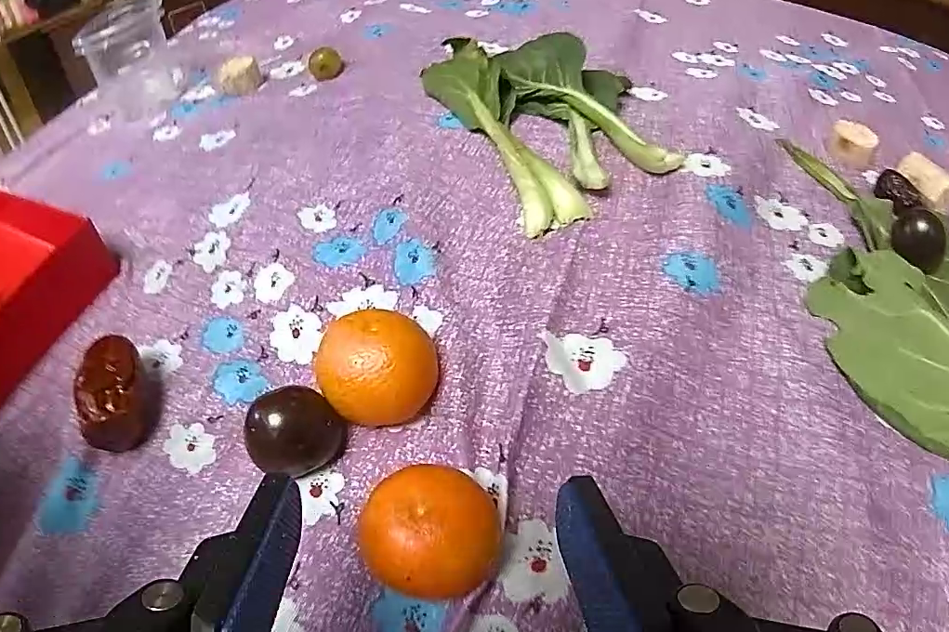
Question: Is less or more of the olive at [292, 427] found on the photo's left half than on its right half?
Answer: more

Question: If I crop a thin strip at a time from the right side, which of the tangerine at [375, 360] or the green leaf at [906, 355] stays in the picture longer?
Answer: the tangerine

Question: Moving the center of a region of interest from the green leaf over to the tangerine at [375, 360], is the horizontal move to the right or left?
Answer: left

Question: If you stood in front of the camera, facing it, which way, right or left, would you turn your head to look straight at the olive?
Answer: right

